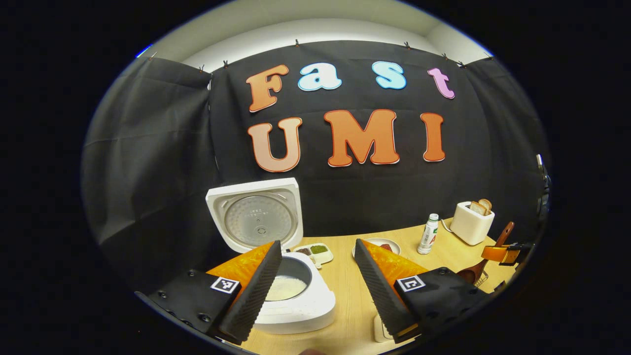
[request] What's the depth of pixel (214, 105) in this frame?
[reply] Maybe 88.1 centimeters.
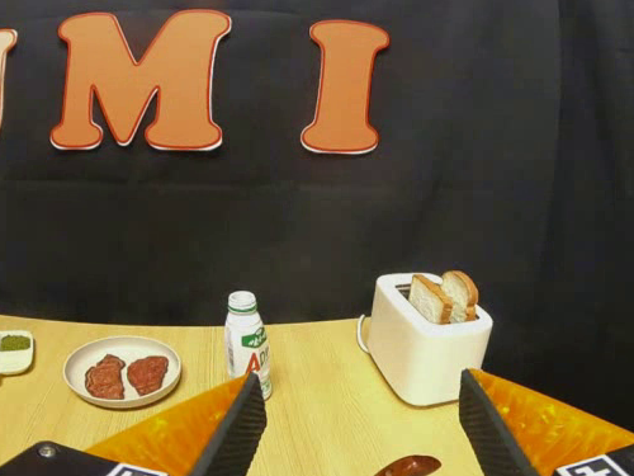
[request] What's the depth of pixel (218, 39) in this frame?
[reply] Maybe 66.3 centimeters.
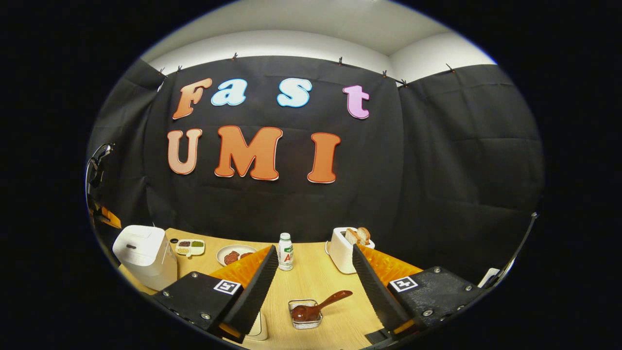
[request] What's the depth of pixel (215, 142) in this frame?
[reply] Maybe 70.9 centimeters.
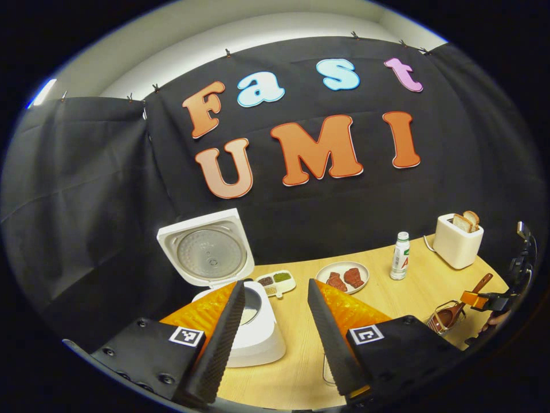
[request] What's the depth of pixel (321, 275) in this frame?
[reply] Maybe 66.6 centimeters.
